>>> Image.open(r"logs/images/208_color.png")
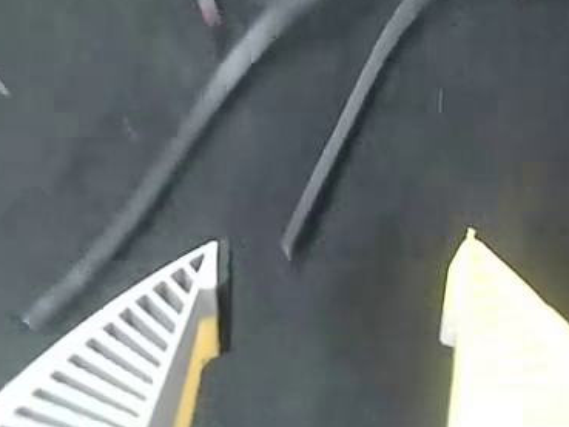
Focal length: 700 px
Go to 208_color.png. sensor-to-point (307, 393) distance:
17 centimetres
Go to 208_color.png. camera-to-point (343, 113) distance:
18 centimetres
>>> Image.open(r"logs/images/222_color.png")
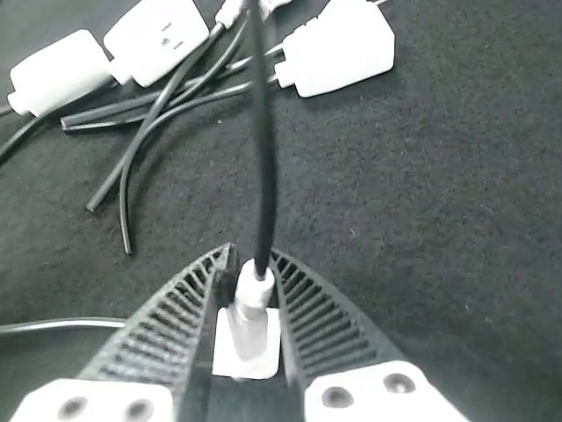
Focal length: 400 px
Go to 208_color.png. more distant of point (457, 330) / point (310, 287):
Point (310, 287)
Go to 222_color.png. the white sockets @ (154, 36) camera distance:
20 centimetres
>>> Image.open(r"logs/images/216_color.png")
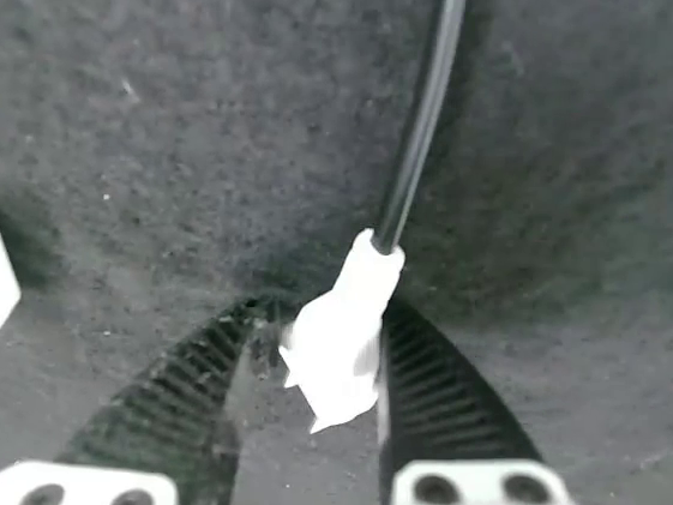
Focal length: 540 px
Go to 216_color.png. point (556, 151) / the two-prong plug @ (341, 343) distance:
5 centimetres
